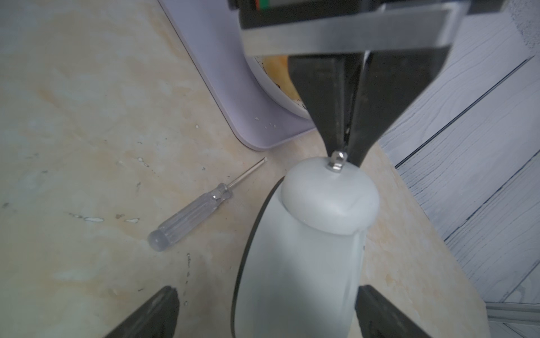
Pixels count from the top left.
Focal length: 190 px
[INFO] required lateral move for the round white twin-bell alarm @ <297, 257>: right
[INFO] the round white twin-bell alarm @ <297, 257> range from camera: 86 mm
